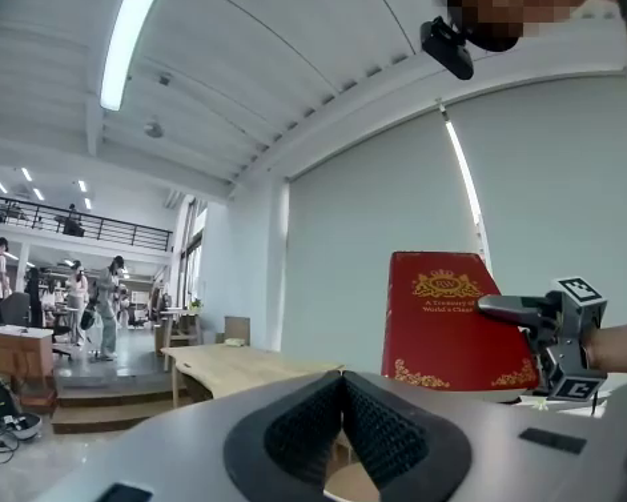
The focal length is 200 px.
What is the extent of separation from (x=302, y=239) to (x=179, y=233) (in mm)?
4932

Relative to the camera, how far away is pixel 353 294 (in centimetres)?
146.3

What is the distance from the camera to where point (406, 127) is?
139.6cm

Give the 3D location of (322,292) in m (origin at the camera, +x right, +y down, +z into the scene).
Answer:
(0.076, 0.348, 1.671)

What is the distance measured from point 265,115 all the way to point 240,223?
1324mm

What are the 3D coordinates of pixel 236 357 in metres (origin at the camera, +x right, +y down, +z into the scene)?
(-0.601, 0.791, 1.372)

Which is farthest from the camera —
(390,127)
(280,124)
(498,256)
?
(280,124)

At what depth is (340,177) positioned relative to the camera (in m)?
1.784

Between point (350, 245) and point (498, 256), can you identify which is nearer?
point (498, 256)

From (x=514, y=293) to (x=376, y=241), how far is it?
944 millimetres

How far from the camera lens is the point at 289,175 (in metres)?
2.254

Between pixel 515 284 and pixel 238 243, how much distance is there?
2.660 metres

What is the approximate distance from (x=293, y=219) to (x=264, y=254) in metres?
0.482

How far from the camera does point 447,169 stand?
1.131 meters

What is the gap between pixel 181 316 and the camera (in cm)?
263.1

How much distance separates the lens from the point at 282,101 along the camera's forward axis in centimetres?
164.8

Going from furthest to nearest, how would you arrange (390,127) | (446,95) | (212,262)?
1. (212,262)
2. (390,127)
3. (446,95)

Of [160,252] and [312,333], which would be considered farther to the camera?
[160,252]

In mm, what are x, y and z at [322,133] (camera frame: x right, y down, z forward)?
(69, -1118, 1794)

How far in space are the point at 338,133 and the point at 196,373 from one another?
2112 millimetres

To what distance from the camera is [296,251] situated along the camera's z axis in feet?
6.565

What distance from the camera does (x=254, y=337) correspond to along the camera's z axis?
193.6cm

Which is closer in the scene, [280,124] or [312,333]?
[312,333]
